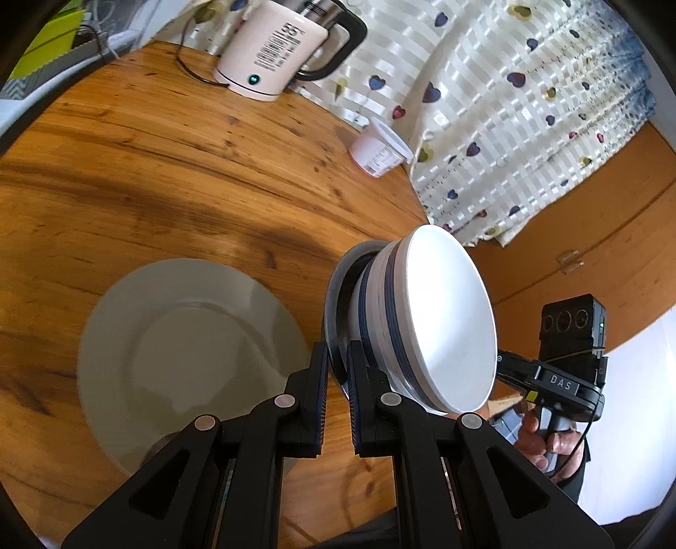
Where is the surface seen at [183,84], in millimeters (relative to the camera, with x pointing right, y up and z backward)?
(-232, 302, -256)

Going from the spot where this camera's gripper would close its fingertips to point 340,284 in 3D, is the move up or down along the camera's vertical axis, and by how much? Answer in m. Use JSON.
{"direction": "up", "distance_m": 0.034}

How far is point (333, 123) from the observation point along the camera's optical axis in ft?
1.737

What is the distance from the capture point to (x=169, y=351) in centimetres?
12.5

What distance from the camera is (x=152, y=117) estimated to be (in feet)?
0.656

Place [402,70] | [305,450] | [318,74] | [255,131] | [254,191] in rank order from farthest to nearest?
[402,70] > [318,74] > [255,131] > [254,191] > [305,450]

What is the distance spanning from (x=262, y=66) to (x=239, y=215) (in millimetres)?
299

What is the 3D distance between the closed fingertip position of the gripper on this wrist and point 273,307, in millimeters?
65

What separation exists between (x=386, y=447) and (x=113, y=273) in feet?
0.632

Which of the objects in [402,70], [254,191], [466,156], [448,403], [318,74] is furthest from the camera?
[466,156]

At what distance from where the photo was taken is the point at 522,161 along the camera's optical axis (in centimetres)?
72.0

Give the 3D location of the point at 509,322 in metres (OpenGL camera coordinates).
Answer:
(0.734, -0.169, -0.912)

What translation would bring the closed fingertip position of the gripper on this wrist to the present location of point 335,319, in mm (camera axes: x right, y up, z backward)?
(0, 16, -3)

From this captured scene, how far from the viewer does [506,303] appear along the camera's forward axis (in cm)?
93.7

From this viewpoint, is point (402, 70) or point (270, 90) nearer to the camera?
point (270, 90)

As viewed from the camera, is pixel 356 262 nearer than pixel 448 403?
No

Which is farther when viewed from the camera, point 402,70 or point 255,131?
point 402,70

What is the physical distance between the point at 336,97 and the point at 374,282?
64.2 centimetres

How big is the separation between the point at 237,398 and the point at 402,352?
0.339 feet

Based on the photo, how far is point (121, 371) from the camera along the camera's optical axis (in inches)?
3.90

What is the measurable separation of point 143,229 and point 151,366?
0.112 m

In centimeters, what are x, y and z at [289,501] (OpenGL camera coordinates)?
(-3.5, -16.1, -13.9)

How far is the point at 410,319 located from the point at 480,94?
2.356ft

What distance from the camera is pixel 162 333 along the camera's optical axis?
12.5cm

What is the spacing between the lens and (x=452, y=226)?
104.3 cm

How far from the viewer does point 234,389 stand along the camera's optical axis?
0.142 m

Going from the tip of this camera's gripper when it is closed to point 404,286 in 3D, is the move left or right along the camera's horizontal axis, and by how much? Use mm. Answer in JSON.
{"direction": "right", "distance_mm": 30}
